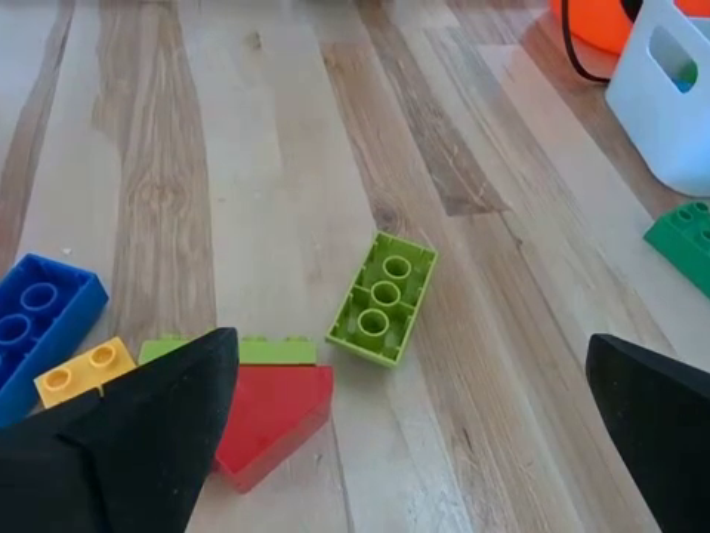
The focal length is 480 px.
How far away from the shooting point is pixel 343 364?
215 millimetres

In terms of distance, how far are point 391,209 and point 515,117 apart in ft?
0.45

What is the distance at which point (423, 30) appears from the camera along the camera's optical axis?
40.6 centimetres

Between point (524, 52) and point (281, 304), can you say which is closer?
point (281, 304)

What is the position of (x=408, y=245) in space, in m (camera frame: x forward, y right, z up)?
(0.229, 0.026, 0.010)

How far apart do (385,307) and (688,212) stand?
192 millimetres

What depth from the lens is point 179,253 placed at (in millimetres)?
243

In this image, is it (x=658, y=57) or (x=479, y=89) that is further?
(x=479, y=89)

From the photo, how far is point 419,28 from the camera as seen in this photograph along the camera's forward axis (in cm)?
40.7

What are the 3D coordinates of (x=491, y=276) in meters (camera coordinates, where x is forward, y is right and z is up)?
(0.253, 0.073, -0.005)

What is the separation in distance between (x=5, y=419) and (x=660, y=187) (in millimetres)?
372

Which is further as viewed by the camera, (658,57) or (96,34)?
(96,34)

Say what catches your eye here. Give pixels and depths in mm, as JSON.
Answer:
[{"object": "red brick", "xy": [268, 422], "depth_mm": 166}, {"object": "lime brick", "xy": [383, 298], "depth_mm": 219}, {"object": "yellow brick", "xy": [86, 375], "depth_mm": 180}, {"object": "blue brick", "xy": [0, 329], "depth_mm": 189}]

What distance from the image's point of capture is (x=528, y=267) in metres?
0.26

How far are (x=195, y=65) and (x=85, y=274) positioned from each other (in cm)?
20.0

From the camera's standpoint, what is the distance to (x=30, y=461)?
52mm

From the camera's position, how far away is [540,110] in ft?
1.15

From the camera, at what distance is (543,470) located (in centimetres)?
19.4
